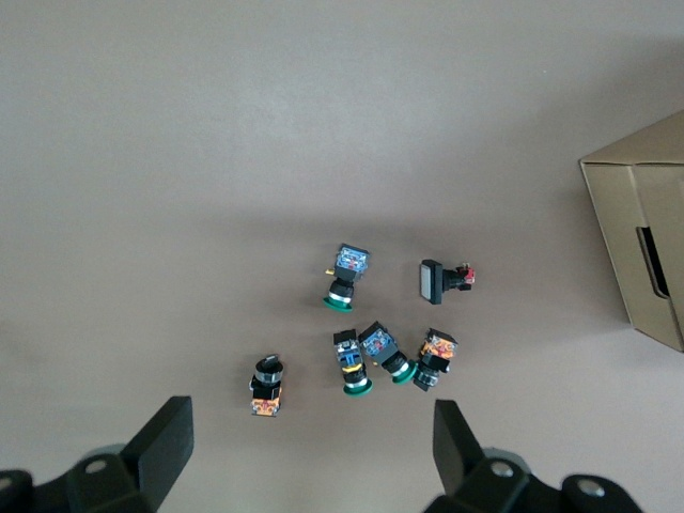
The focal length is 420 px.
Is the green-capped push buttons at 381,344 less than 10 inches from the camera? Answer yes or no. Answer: no
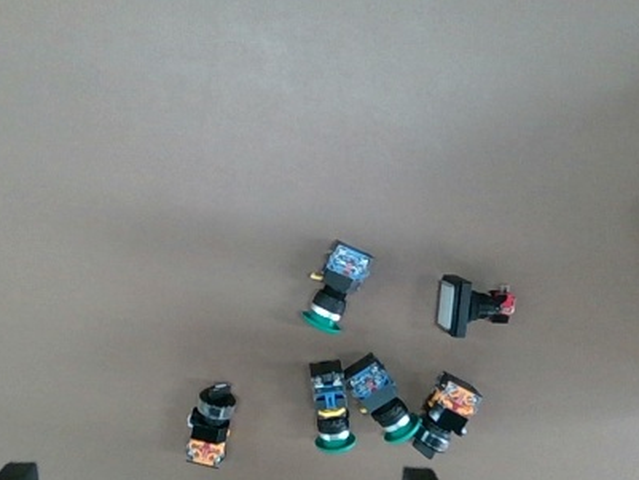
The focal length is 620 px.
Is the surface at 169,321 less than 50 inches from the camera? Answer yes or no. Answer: yes
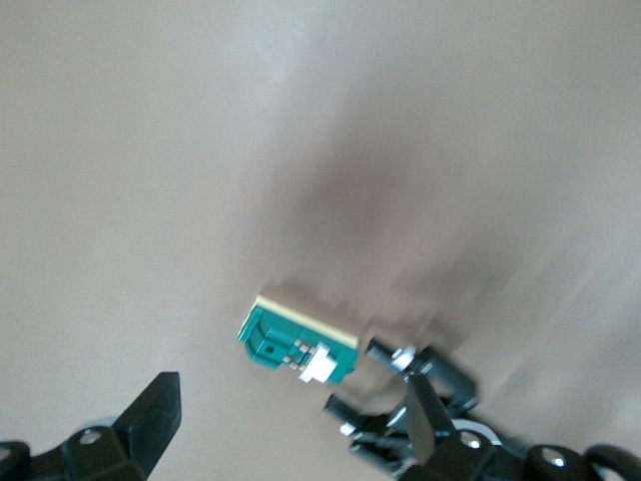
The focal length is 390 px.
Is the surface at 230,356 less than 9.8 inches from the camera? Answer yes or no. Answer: no
